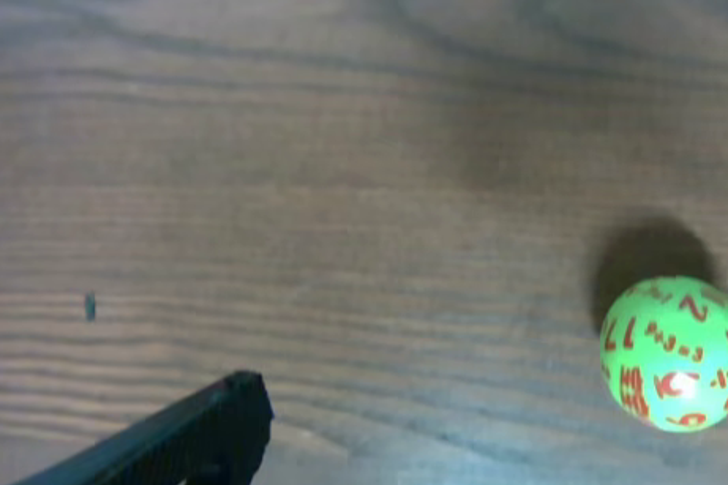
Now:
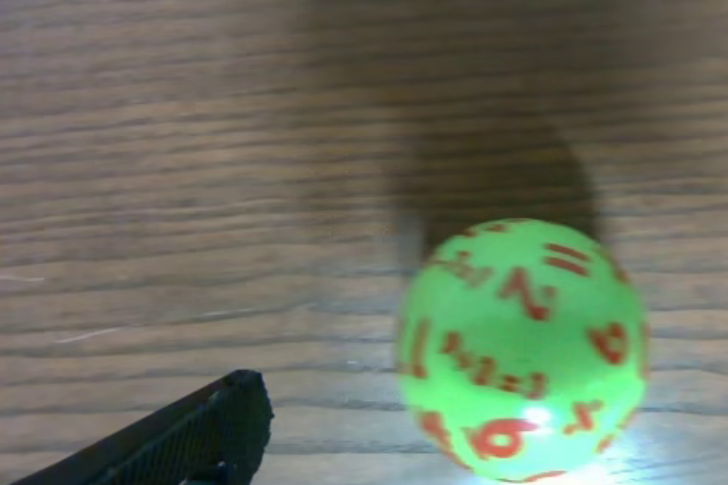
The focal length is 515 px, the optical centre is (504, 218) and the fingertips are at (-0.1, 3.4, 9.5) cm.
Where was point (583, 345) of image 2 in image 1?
[722, 338]
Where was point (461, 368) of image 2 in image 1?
[656, 342]
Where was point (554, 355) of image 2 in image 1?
[707, 340]
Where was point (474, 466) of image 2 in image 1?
[652, 406]
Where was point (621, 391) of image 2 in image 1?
out of view
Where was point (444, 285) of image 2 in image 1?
[644, 301]
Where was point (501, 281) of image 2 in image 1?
[679, 300]
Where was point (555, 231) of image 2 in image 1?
[703, 283]
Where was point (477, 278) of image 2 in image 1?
[665, 298]
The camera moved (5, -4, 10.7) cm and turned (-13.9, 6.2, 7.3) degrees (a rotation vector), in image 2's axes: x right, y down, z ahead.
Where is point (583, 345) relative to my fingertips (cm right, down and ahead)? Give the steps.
In image 1: (722, 338)
Lens distortion: small
With the camera's turn undone = (722, 338) rotated by (13.9, -6.2, -7.3) degrees = (660, 186)
Shift in y = 186 - 345 = -159 px
Pixels from centre = 186 - 218 = -32 px
Depth = (focal length * move down - pixels from centre * move ahead) / shift = (515 * (-4) - (-32) * 10.7) / (-159) = (-2060 - (-342.4)) / (-159) = -1717.6 / (-159) = 10.8 cm
Right of the camera = (x - centre x) * depth / focal length = (583 - 504) * 10.8 / 515 = 1.7 cm
Down from the camera = (y - centre y) * depth / focal length = (345 - 218) * 10.8 / 515 = 2.7 cm
Offset = (right, down, depth) - fingertips = (1.7, 2.7, 10.8) - (-0.1, 3.4, 9.5) = (1.8, -0.7, 1.3) cm
Between the fingers? maybe
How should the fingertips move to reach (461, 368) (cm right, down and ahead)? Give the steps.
In image 1: (656, 342)
Lens distortion: small
With the camera's turn undone = (656, 342) rotated by (13.9, -6.2, -7.3) degrees = (600, 198)
Shift in y = 198 - 368 = -170 px
Pixels from centre = 198 - 218 = -20 px
Depth = (focal length * move down - pixels from centre * move ahead) / shift = (515 * (-4) - (-20) * 10.7) / (-170) = (-2060 - (-214)) / (-170) = -1846 / (-170) = 10.9 cm
Right of the camera = (x - centre x) * depth / focal length = (461 - 504) * 10.9 / 515 = -0.9 cm
Down from the camera = (y - centre y) * depth / focal length = (368 - 218) * 10.9 / 515 = 3.2 cm
Offset = (right, down, depth) - fingertips = (-0.9, 3.2, 10.9) - (-0.1, 3.4, 9.5) = (-0.8, -0.2, 1.4) cm
Between the fingers? maybe
